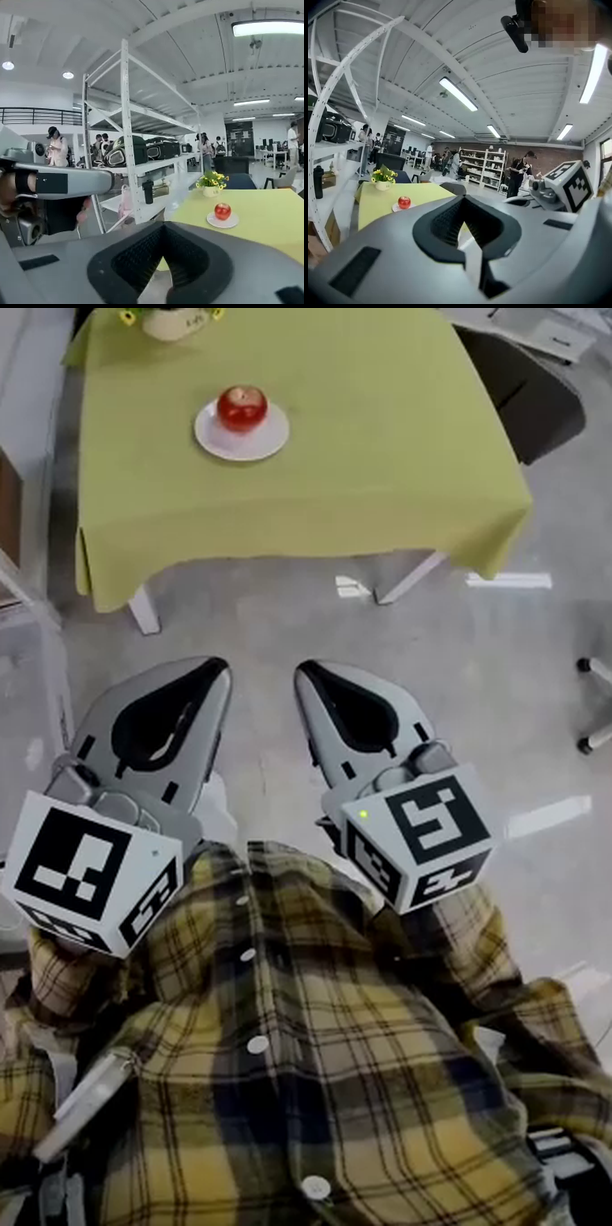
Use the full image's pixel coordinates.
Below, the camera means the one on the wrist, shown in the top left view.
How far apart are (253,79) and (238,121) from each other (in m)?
3.213

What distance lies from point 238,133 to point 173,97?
5.356m

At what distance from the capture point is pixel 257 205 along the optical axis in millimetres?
497

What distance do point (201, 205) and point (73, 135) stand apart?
706.7 centimetres

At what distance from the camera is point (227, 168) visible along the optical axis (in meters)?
1.432

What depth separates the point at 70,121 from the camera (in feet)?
19.184

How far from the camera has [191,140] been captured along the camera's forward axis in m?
5.836

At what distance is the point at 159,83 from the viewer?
123.0cm

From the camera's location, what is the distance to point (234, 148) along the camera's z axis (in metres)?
5.254

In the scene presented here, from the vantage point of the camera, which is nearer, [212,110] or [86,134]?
[86,134]

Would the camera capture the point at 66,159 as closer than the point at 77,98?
Yes

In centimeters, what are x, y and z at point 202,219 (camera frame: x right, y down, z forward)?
(25.1, 33.6, 51.0)

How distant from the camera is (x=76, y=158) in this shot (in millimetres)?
6009

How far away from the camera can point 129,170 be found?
0.732m

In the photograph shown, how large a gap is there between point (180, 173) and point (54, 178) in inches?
93.58

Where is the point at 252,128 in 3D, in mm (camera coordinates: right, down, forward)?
(5030, -1317, 4808)

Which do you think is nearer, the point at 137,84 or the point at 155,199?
the point at 155,199
